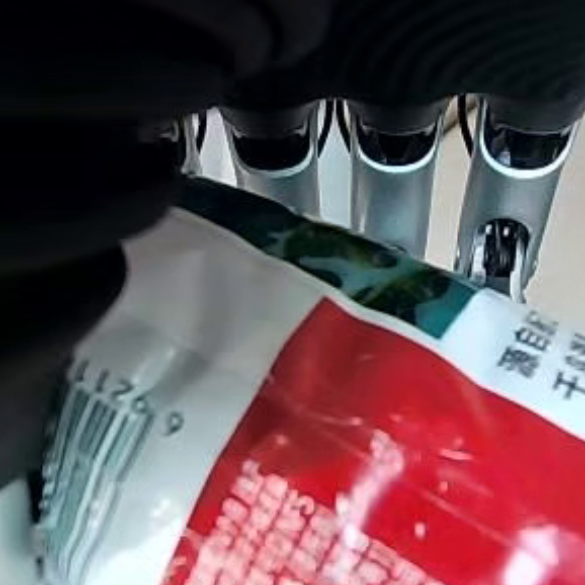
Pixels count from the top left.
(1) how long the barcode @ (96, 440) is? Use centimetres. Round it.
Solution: About 2 centimetres
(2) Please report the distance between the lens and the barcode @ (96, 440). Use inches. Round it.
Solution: About 3 inches
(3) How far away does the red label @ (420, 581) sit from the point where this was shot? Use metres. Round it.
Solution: About 0.07 metres
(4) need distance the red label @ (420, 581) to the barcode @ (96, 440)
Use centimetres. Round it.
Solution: About 4 centimetres
